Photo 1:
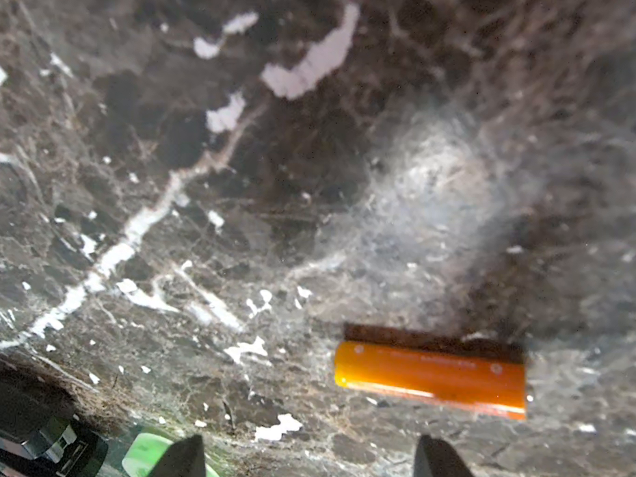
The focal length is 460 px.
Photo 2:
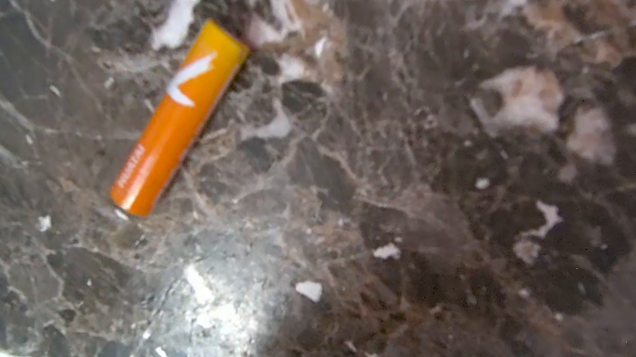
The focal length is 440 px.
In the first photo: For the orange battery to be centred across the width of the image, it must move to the left.
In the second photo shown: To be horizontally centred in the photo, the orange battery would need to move right.
